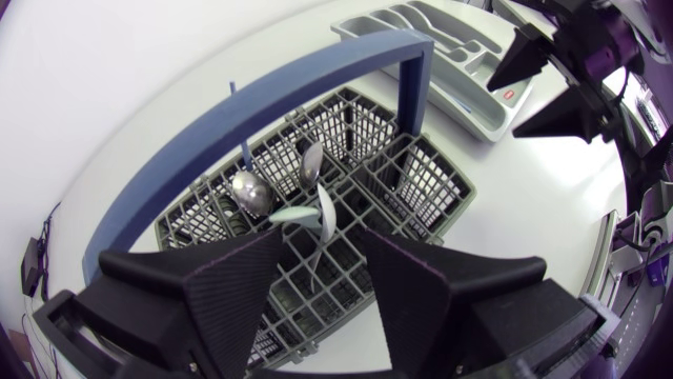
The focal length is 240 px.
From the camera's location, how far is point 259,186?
0.147 metres

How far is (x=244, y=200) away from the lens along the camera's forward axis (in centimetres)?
14.1

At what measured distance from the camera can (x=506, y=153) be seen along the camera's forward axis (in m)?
0.288

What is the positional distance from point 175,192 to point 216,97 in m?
0.420

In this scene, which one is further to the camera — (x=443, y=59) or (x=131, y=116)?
(x=131, y=116)

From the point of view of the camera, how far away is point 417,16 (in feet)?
1.427

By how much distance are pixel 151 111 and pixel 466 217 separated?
0.643 m

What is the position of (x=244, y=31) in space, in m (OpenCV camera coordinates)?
(-0.217, -0.373, 0.525)

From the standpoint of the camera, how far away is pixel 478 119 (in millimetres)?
320

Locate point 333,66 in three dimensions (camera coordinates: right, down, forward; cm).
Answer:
(0.2, -3.6, 7.6)

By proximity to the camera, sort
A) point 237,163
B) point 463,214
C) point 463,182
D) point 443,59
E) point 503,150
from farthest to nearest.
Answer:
point 443,59 → point 503,150 → point 463,214 → point 237,163 → point 463,182

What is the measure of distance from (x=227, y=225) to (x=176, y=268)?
0.125 meters

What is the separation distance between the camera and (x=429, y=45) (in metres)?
0.101

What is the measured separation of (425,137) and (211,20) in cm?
56.5

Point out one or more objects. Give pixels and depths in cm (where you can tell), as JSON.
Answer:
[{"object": "grey basket", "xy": [442, 195]}, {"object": "blue handle", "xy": [314, 73], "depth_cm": 7.4}, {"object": "thin blue stick", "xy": [246, 155], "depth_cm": 17.7}]

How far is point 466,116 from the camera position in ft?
0.920

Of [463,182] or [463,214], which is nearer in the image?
[463,182]

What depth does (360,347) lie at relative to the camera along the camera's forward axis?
0.652 feet
